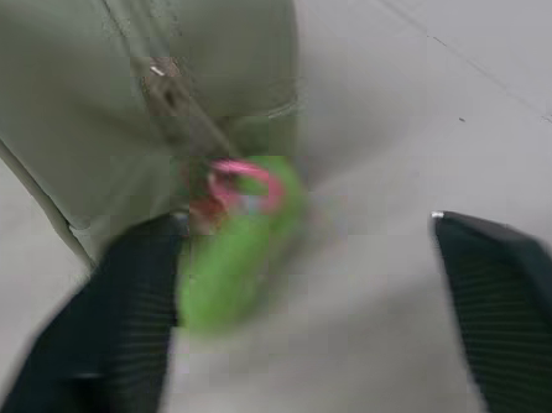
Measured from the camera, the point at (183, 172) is 0.143 metres away.
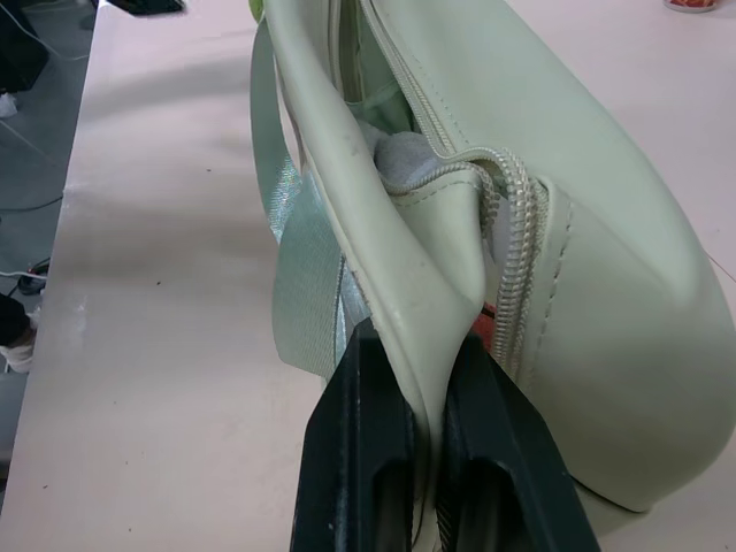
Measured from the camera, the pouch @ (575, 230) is 0.076 metres away.
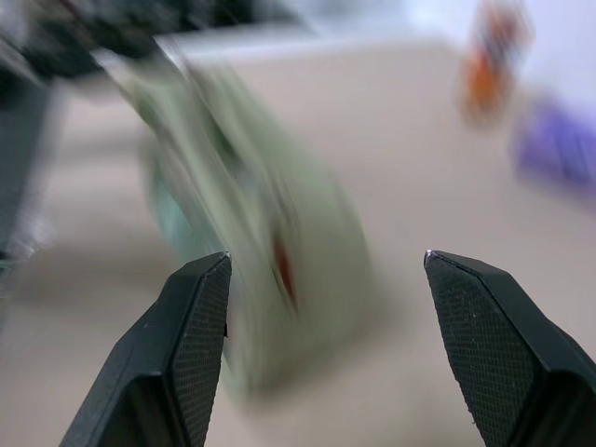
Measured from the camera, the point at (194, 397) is 0.068 metres away.
